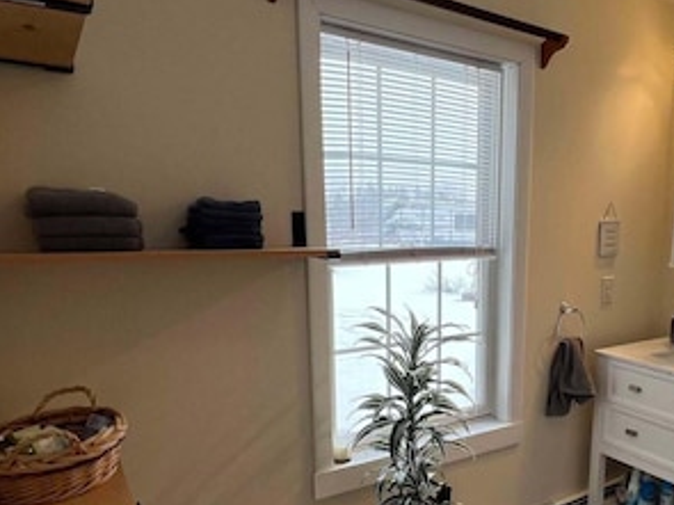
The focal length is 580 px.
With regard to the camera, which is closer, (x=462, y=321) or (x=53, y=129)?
(x=53, y=129)

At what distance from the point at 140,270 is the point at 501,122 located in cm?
133

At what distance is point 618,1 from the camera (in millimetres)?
2337

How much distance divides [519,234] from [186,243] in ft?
3.84

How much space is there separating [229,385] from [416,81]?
116 cm

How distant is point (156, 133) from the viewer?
1.70m

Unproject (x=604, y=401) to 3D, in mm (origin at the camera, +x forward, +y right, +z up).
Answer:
(2284, 1160, -643)

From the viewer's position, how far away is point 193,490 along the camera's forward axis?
177 cm

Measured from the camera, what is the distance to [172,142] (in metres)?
1.72

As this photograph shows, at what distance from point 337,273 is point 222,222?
46 cm

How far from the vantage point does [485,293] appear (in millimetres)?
2250

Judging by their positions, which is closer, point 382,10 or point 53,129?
point 53,129

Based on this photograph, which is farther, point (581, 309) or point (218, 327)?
point (581, 309)

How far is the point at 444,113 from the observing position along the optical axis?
211 cm

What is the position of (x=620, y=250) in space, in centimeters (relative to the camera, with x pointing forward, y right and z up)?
(242, 128, 2)

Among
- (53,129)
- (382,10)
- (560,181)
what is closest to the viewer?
(53,129)

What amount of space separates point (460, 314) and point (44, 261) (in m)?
1.34

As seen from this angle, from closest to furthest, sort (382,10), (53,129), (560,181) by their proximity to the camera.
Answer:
(53,129), (382,10), (560,181)

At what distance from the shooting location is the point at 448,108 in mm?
2114

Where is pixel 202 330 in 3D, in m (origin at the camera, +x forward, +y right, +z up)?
(1.76, -0.35, -0.23)

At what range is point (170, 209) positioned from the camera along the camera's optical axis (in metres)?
1.72

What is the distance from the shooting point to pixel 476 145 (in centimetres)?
218

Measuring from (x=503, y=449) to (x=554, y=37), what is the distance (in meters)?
1.59
